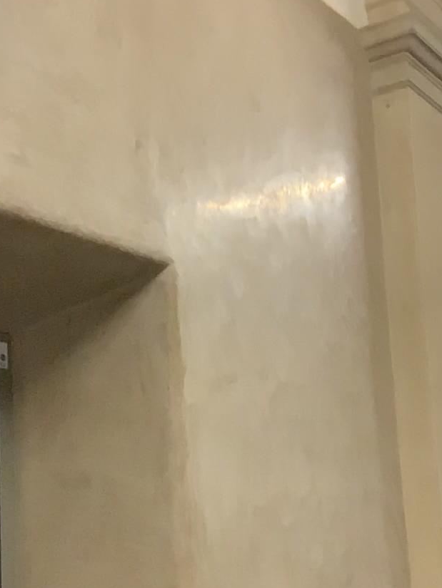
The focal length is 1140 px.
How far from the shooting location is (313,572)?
4351mm

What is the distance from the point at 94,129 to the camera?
362cm

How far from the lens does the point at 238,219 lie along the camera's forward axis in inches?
171

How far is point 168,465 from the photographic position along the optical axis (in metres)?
3.73

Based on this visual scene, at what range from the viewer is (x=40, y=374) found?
3.90 meters

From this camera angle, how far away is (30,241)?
11.0 feet

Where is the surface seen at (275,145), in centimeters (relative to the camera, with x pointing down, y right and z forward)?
(-61, 22, 470)

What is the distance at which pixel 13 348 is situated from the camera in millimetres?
3942

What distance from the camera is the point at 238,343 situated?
165 inches

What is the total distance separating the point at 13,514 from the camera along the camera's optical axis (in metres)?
3.83

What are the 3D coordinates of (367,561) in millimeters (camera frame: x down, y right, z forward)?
(1133, 618, 4770)
